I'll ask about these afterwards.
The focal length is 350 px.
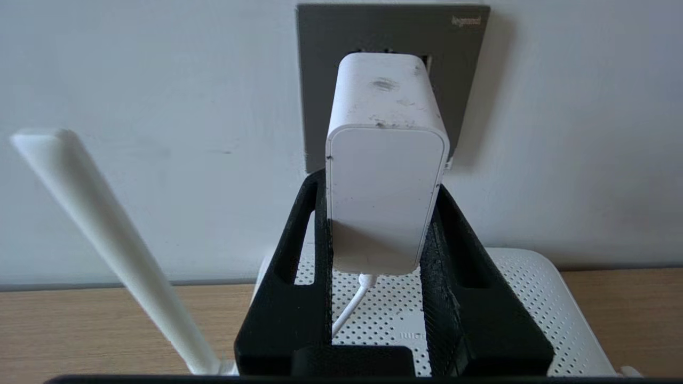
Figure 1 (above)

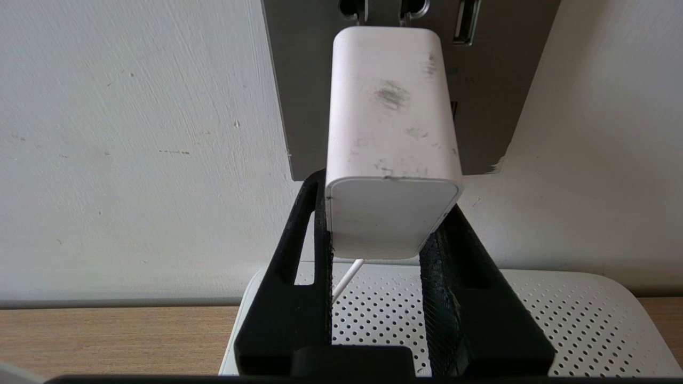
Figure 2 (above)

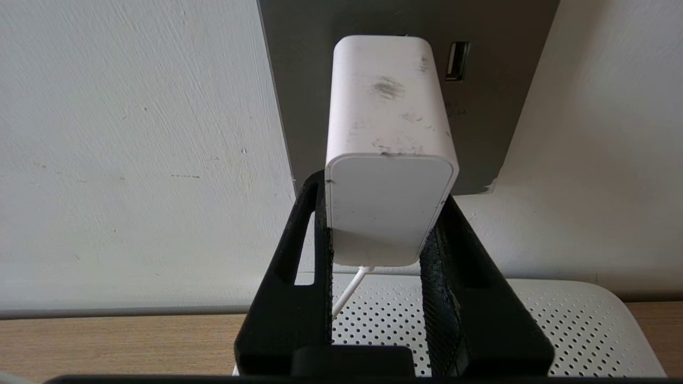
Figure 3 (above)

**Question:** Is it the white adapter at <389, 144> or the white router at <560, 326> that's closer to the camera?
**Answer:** Should be the white adapter.

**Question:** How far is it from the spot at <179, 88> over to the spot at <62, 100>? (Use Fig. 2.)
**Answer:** That's roughly 0.052 metres.

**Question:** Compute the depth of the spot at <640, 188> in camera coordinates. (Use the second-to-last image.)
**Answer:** Depth: 0.173 metres.

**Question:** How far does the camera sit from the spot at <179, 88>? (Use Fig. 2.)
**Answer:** 0.138 metres from the camera.

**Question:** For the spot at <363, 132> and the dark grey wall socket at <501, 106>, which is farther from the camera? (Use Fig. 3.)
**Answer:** The dark grey wall socket at <501, 106> lies farther out.

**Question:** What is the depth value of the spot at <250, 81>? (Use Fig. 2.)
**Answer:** 0.136 metres from the camera.

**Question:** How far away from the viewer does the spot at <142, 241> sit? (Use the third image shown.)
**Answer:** Around 0.207 metres.

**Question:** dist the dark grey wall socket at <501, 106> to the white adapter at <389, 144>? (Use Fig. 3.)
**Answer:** It's about 0.074 metres.

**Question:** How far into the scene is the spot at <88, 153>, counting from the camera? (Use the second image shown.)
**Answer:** It's roughly 0.162 metres from the lens.

